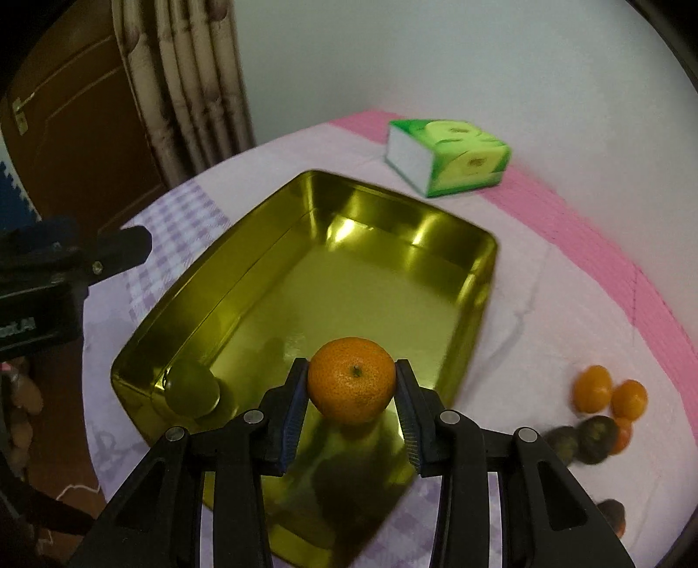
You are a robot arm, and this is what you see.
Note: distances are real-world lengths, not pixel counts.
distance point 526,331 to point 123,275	0.396 m
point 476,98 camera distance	0.311 m
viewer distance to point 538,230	0.255 m
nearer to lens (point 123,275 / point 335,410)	point 335,410
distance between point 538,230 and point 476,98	0.248 m
